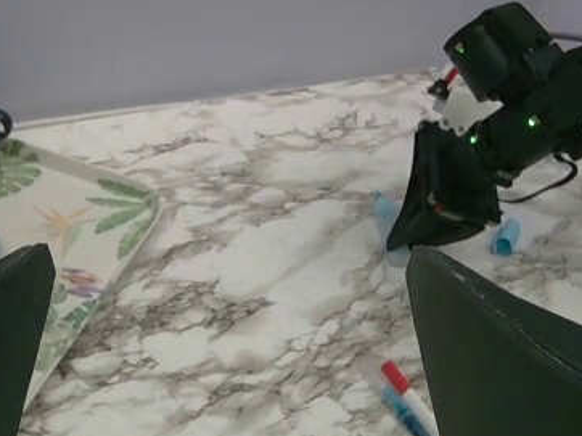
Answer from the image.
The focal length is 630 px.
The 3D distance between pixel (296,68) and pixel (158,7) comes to 22.4 centimeters.
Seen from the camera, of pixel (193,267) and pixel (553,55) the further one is pixel (193,267).
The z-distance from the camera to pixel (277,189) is 70.6 centimeters.
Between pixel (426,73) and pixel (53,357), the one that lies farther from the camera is pixel (426,73).
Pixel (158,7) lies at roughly 71.4 centimeters from the camera.
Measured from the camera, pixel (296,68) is 86.4 centimeters away.
